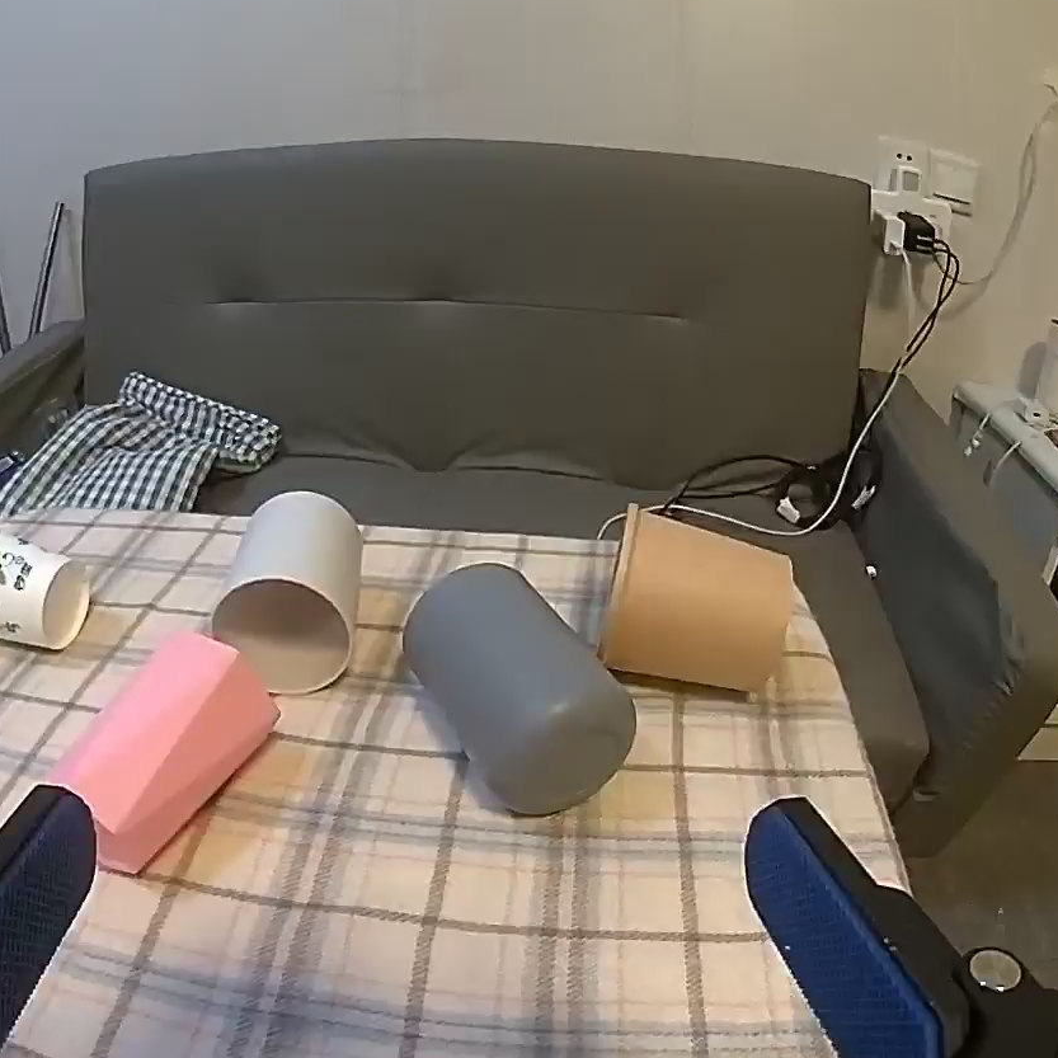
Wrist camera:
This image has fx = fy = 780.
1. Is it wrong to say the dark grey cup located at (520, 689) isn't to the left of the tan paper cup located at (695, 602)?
yes
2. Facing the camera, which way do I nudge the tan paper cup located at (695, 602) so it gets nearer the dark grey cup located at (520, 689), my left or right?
right
